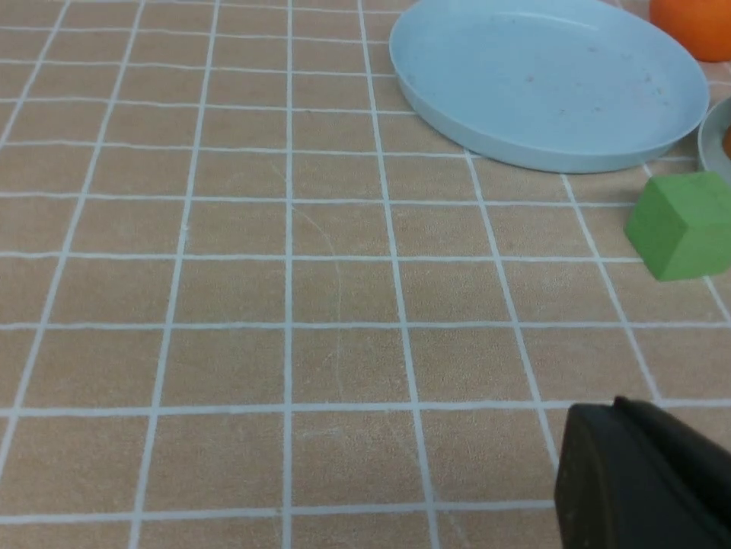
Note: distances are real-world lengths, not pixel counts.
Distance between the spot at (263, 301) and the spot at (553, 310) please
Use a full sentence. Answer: Taking depth into account, the spot at (263, 301) and the spot at (553, 310) are 12.7 cm apart.
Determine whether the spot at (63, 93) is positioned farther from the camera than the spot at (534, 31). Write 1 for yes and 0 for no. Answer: 0
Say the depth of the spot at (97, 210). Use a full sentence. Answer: The distance between the lens and the spot at (97, 210) is 31.9 cm.
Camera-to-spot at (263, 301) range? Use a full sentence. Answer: In this image, the depth of the spot at (263, 301) is roughly 29.1 cm.
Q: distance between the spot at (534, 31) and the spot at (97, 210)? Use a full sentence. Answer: As the crow flies, the spot at (534, 31) to the spot at (97, 210) is 31.3 cm.
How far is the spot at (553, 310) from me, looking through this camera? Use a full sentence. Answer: The spot at (553, 310) lies at roughly 30.4 cm from the camera.
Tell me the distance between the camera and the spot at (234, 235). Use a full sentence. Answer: The spot at (234, 235) sits 31.7 cm from the camera.
